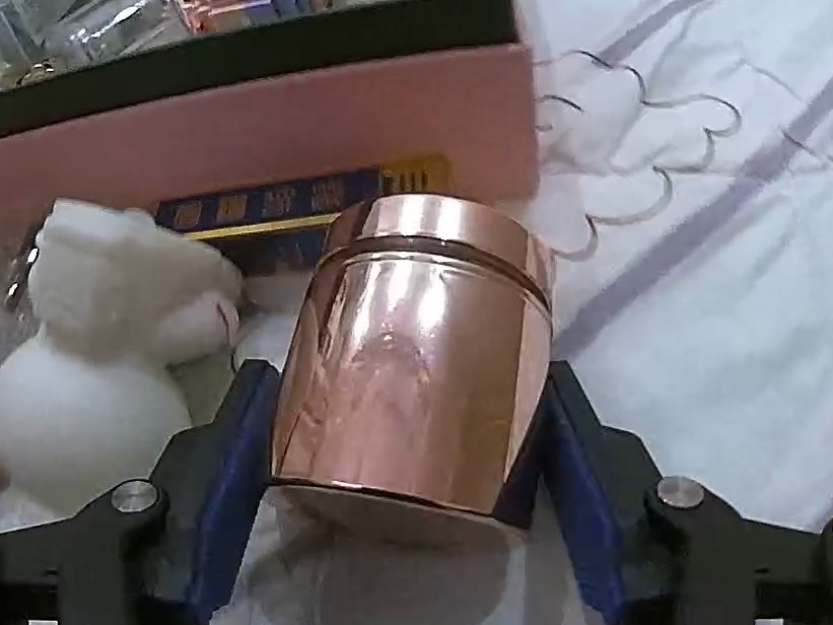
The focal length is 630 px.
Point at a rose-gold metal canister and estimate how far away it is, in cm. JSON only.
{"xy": [415, 358], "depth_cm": 8.7}
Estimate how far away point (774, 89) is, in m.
0.157
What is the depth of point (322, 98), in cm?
13.0
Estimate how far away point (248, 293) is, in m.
0.152
